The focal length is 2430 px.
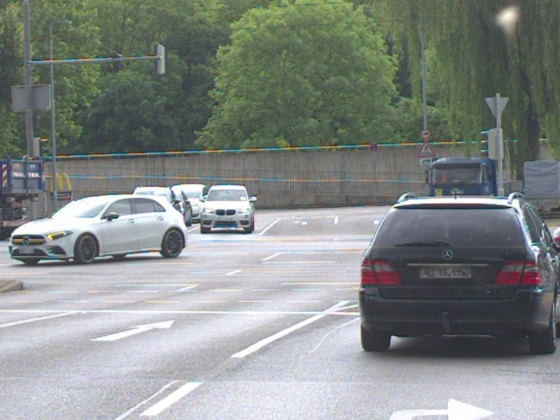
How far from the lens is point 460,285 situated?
2155 centimetres

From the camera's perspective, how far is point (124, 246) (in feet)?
169

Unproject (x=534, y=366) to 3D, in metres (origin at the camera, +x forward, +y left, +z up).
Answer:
(20.94, -2.19, -1.34)

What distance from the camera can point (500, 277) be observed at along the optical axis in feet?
70.0

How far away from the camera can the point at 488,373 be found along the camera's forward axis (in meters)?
20.1

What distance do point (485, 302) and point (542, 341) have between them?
2956mm

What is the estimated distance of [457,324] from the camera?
846 inches

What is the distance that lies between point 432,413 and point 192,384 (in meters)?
3.07

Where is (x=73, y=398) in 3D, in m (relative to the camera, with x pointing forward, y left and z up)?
(17.19, 1.46, -1.33)

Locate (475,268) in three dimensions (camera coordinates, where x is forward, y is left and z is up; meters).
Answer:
(21.48, -1.73, -0.52)

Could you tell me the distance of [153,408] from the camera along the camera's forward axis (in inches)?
650

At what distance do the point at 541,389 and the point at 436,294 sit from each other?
3617mm

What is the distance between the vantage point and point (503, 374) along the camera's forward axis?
65.4 ft

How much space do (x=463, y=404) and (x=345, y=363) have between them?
4365 millimetres

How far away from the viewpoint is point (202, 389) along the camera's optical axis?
58.8 feet

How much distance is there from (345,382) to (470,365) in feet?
7.21

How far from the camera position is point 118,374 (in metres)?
19.6
